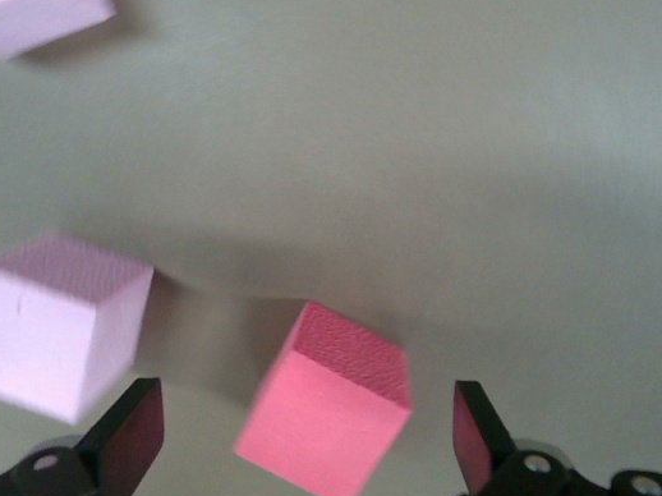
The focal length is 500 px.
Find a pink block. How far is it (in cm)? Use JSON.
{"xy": [47, 325], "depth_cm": 22.2}
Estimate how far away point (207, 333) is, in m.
0.281
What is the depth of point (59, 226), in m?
0.275
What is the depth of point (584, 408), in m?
0.274
